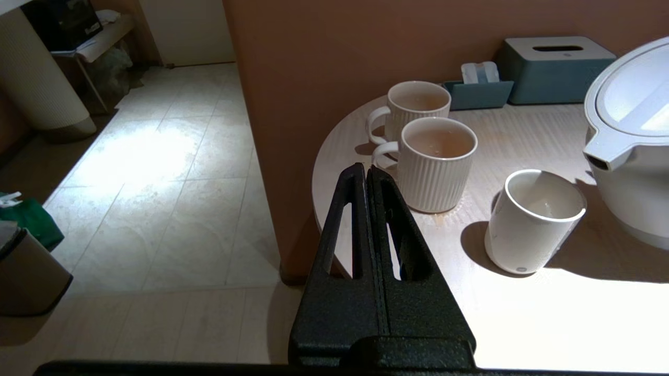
(1) Calculate the distance from the cup at 519,242 to the white kettle at 625,150. (Unit: cm) Round it. Write numbers in words.
Solution: twelve centimetres
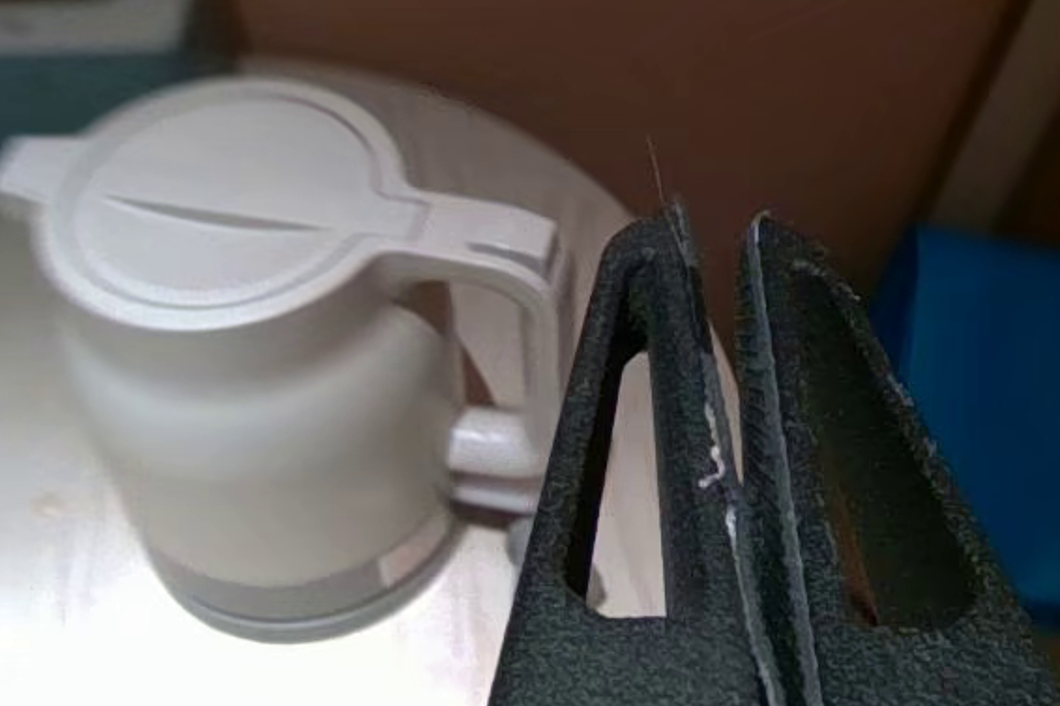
(2) Calculate the distance from the grey tissue box at 25,23 to the white kettle at 242,233. (Unit: cm) Round it. Write numbers in words.
Solution: thirty-two centimetres
